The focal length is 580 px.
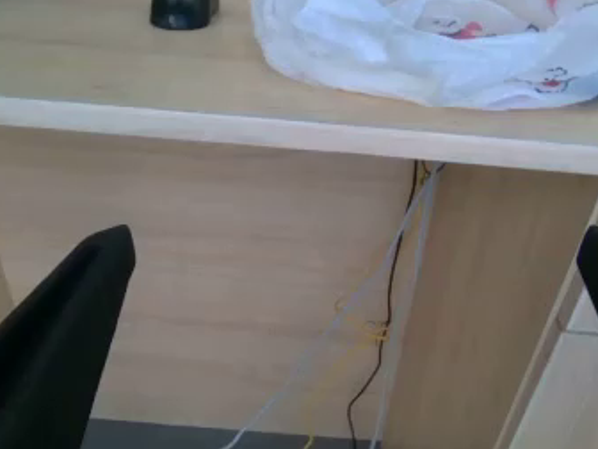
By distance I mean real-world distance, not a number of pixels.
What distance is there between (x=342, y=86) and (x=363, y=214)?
0.610 m

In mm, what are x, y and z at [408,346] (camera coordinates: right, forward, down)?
(205, 1070, 232)

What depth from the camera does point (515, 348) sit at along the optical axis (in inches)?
21.71

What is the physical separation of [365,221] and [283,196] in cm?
14.7

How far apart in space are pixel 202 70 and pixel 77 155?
0.646 meters

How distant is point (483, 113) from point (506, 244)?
0.871ft

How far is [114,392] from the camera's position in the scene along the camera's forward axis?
1335 millimetres

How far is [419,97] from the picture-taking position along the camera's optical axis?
1.215 feet

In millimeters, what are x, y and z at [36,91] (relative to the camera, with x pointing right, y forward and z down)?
(-162, 366, -81)

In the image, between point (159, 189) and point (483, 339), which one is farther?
point (159, 189)

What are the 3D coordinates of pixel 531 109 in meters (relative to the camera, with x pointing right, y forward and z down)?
(0.156, 0.389, -0.076)

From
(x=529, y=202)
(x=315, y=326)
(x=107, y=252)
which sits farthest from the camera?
(x=315, y=326)

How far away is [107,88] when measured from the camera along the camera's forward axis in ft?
1.235

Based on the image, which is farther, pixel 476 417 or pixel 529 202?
pixel 476 417

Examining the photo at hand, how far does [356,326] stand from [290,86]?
0.795m

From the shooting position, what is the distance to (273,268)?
3.541 ft

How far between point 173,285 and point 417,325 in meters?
0.473

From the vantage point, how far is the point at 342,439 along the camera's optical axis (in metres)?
1.306

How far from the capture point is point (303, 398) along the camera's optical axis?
1264 mm

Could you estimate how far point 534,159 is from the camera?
0.363m

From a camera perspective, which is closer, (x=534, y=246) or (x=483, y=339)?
(x=534, y=246)

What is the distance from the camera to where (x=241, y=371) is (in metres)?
1.248

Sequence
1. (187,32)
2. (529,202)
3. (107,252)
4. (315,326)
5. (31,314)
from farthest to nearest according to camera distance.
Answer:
(315,326) > (529,202) > (187,32) > (107,252) > (31,314)
